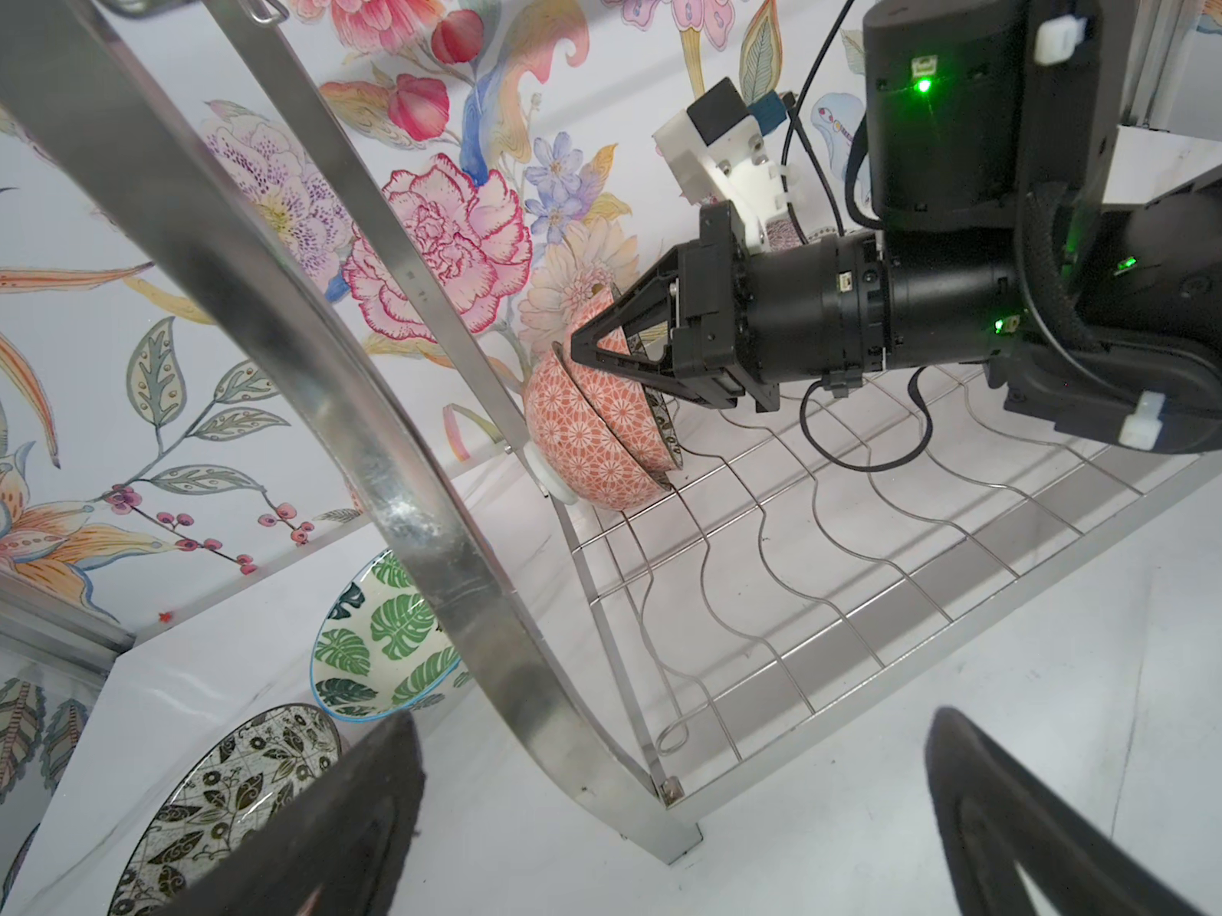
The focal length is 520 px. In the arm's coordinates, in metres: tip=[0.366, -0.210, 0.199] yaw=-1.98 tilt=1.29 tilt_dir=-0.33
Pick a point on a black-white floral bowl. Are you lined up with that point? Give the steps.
Black-white floral bowl: at (224, 787)
Spot straight below the gripper: (794, 906)
Error right in the image ≈ -0.308 m
Error up in the image ≈ 0.054 m
Image right, in the arm's axes = (cos(yaw), sin(yaw)) = (cos(-1.98), sin(-1.98)) = (-0.398, -0.917)
Image up, in the arm's axes = (-sin(yaw), cos(yaw)) = (0.917, -0.398)
Move = error right * image right + error up * image up = -0.308 * (-0.398, -0.917) + 0.054 * (0.917, -0.398) = (0.172, 0.261) m
Target = tip + move = (0.366, -0.210) + (0.172, 0.261) = (0.538, 0.051) m
Length of the move = sqrt(0.172^2 + 0.261^2) = 0.313 m
Lined up (within 0.02 m)? 0.313 >= 0.02, so no
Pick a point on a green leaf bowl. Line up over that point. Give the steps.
Green leaf bowl: at (381, 638)
Spot straight below the gripper: (794, 906)
Error right in the image ≈ -0.254 m
Error up in the image ≈ 0.137 m
Image right, in the arm's axes = (cos(yaw), sin(yaw)) = (cos(-1.98), sin(-1.98)) = (-0.398, -0.917)
Image up, in the arm's axes = (-sin(yaw), cos(yaw)) = (0.917, -0.398)
Move = error right * image right + error up * image up = -0.254 * (-0.398, -0.917) + 0.137 * (0.917, -0.398) = (0.227, 0.178) m
Target = tip + move = (0.366, -0.210) + (0.227, 0.178) = (0.593, -0.032) m
Length of the move = sqrt(0.227^2 + 0.178^2) = 0.288 m
Lined up before the move (within 0.02 m)? 0.288 >= 0.02, so no
